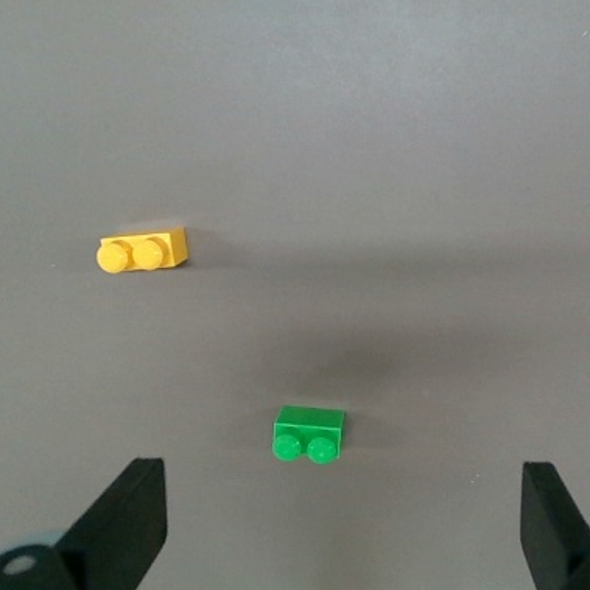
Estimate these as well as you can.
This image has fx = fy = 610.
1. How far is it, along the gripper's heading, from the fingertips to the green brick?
384 mm
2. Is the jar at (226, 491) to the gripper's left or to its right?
no jar in this image
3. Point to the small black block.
no small black block in view
